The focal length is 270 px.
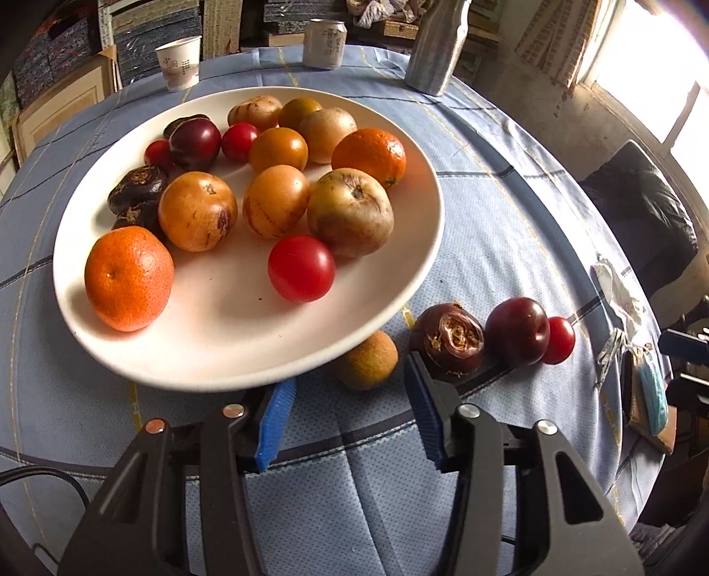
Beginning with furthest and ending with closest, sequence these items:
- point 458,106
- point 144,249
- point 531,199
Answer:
point 458,106, point 531,199, point 144,249

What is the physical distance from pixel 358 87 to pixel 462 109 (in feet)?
0.54

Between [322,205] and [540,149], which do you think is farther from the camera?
[540,149]

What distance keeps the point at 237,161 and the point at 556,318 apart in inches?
9.51

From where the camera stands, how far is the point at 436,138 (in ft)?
0.83

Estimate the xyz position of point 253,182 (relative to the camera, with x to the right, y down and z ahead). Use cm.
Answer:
(-4.9, -5.6, 12.4)

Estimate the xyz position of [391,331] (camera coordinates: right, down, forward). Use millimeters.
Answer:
(22, 21, 143)

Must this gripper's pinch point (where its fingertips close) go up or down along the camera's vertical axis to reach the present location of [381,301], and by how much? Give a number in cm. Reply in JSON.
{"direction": "up", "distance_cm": 3.1}

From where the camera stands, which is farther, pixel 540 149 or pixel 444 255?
pixel 540 149

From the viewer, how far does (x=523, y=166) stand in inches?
10.68

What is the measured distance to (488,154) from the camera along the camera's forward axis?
0.836 ft

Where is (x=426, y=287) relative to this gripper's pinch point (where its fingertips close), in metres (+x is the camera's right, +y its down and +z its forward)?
(0.045, -0.038, 0.029)

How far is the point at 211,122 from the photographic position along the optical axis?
14.6cm

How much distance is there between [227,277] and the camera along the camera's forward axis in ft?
0.43

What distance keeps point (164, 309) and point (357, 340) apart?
9.9 cm

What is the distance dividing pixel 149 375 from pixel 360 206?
11.4cm

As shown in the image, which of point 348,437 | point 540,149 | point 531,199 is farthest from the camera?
point 540,149

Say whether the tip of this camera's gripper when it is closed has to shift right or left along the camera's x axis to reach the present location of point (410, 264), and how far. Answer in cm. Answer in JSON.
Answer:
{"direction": "right", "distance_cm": 2.8}

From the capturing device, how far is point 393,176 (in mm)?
150

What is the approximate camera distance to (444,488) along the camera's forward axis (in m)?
0.11

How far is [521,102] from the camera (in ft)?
3.30

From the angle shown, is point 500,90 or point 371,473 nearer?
point 371,473

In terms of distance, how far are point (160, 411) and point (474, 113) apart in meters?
0.50

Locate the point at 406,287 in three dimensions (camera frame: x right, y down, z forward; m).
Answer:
(0.023, -0.002, 0.113)

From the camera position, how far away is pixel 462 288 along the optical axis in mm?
164

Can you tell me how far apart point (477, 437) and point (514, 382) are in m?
0.10

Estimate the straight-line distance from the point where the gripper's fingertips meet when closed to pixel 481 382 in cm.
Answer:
7.6
